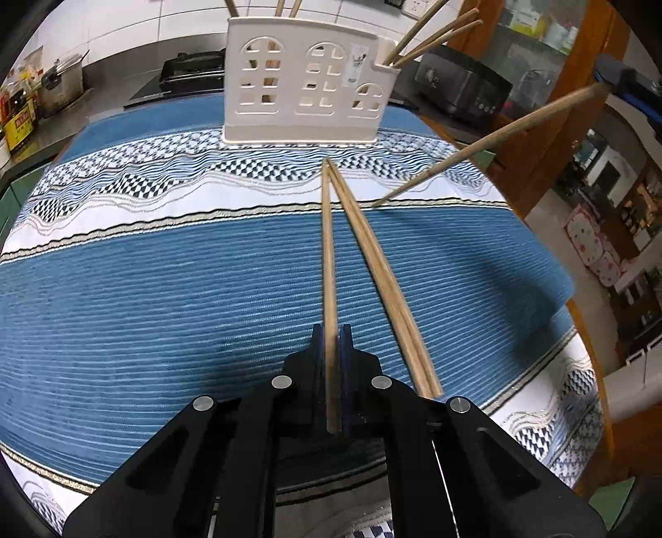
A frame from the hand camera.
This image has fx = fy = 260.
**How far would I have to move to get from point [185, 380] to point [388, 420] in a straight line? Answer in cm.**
Approximately 10.6 centimetres.

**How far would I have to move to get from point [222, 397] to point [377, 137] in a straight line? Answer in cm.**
Approximately 34.1 centimetres.

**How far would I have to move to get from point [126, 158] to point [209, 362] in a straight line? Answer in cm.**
Approximately 25.7 centimetres.

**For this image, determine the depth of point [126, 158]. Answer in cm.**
Approximately 19.9 centimetres.

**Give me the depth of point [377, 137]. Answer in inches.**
Approximately 12.4 inches.

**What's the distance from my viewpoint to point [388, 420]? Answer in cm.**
Approximately 6.6 centimetres.

